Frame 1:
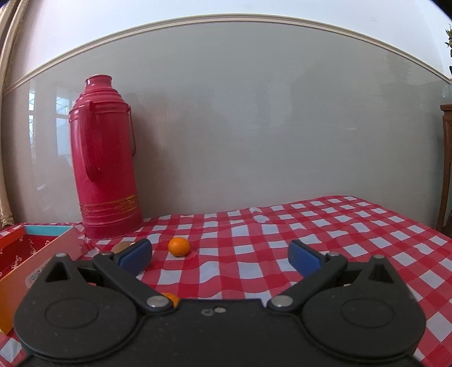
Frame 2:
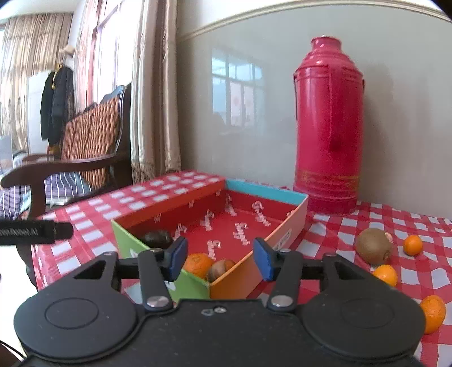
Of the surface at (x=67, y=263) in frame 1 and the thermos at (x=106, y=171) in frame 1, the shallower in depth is the surface at (x=67, y=263) in frame 1.
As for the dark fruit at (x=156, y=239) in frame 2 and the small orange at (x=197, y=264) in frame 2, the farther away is the dark fruit.
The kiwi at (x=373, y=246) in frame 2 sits 8.5 in from the camera.
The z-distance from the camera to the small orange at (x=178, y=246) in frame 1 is 12.7 in.
